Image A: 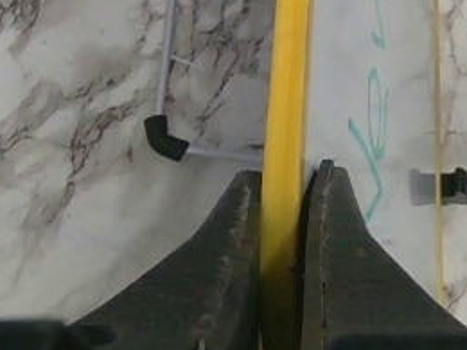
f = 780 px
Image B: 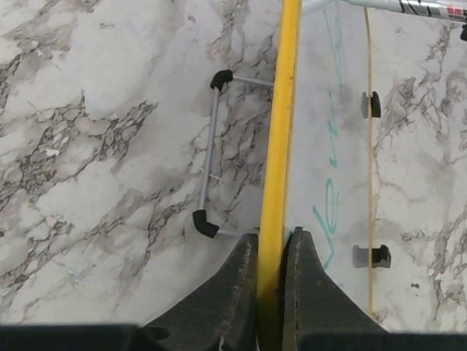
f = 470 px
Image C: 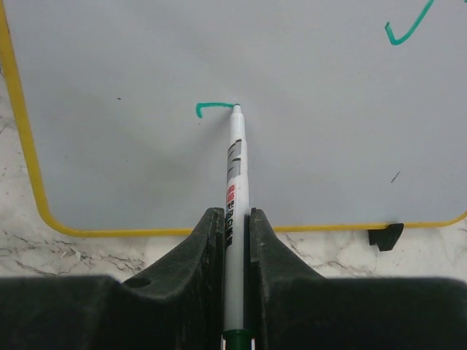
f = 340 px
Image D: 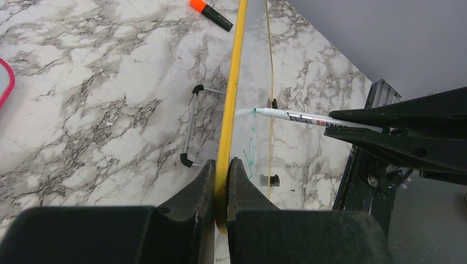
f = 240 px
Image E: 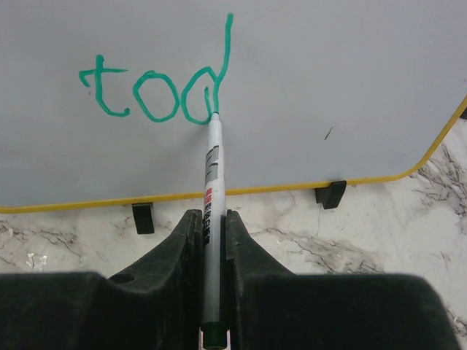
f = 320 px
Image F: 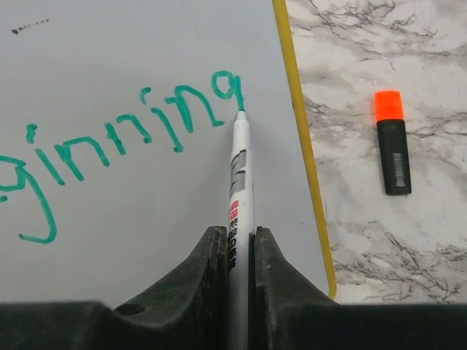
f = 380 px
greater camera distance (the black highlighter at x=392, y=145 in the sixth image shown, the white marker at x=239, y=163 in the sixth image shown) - the black highlighter
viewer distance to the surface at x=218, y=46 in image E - 16.2 cm
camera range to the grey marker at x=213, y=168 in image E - 16.1 cm
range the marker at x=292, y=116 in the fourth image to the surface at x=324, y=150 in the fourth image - 33.3 cm
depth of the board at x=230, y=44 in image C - 17.6 cm
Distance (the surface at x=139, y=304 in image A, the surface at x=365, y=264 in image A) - 2.8 cm
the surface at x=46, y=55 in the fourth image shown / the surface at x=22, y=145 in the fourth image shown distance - 14.1 cm
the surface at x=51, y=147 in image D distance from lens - 30.3 cm
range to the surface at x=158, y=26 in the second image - 44.0 cm
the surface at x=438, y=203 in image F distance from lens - 34.9 cm
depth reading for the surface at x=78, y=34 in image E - 14.7 cm
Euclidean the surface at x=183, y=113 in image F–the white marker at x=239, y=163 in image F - 4.0 cm
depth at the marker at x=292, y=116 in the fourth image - 23.2 cm
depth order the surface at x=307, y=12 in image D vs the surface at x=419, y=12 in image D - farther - the surface at x=307, y=12 in image D
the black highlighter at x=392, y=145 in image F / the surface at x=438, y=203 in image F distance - 7.0 cm
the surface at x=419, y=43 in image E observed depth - 18.0 cm
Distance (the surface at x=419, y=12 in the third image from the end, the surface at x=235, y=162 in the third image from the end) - 75.9 cm
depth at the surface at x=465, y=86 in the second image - 55.8 cm
